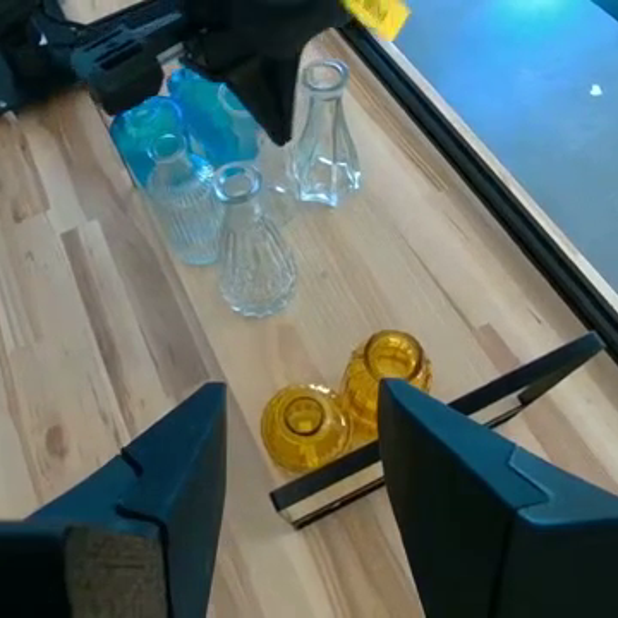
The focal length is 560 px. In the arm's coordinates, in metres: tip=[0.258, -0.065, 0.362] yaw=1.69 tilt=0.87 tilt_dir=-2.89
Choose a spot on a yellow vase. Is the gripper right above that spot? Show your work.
Yellow vase: pixel (302, 426)
Spot straight below the gripper: (337, 559)
Gap right in the image: about -0.014 m
Gap up in the image: about 0.065 m
Image right, in the arm's axes = (cos(yaw), sin(yaw)) = (cos(1.69), sin(1.69)) = (-0.119, 0.993)
Image up, in the arm's axes = (-sin(yaw), cos(yaw)) = (-0.993, -0.119)
Move = gap right * image right + gap up * image up = -0.014 * (-0.119, 0.993) + 0.065 * (-0.993, -0.119) = (-0.063, -0.022) m
Target = tip + move = (0.258, -0.065) + (-0.063, -0.022) = (0.195, -0.087) m
Distance to move = sqrt((-0.063)^2 + (-0.022)^2) = 0.067 m
Lined up (within 0.02 m)? 0.067 >= 0.02, so no
